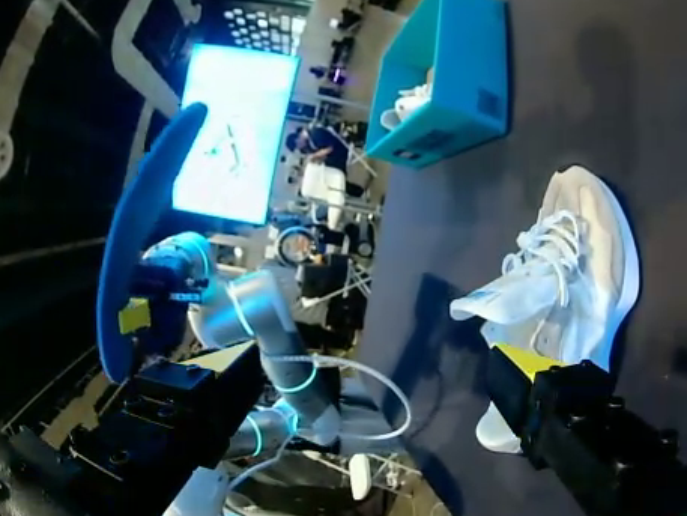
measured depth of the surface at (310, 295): 291 centimetres
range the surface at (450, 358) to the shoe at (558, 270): 35 centimetres
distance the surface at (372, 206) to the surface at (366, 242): 54 centimetres
